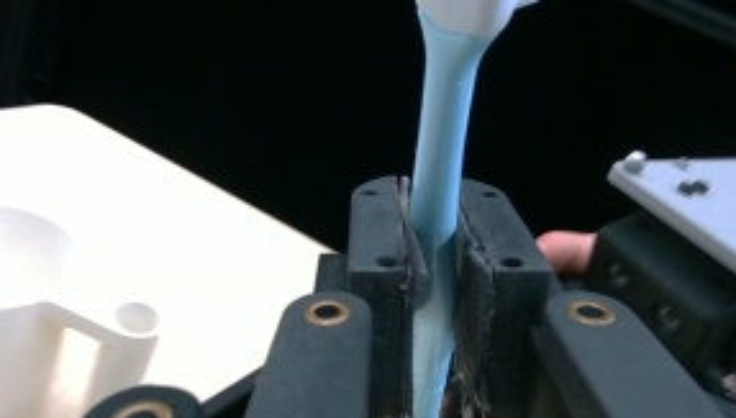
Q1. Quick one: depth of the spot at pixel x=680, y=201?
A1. The depth is 16.4 centimeters.

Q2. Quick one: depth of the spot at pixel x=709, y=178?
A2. The depth is 17.4 centimeters.

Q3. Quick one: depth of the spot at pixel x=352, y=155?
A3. The depth is 100.8 centimeters.

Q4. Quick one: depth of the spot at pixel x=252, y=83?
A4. The depth is 105.5 centimeters.

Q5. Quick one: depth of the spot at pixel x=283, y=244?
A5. The depth is 50.0 centimeters.

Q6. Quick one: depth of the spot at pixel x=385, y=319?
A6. The depth is 8.0 centimeters.

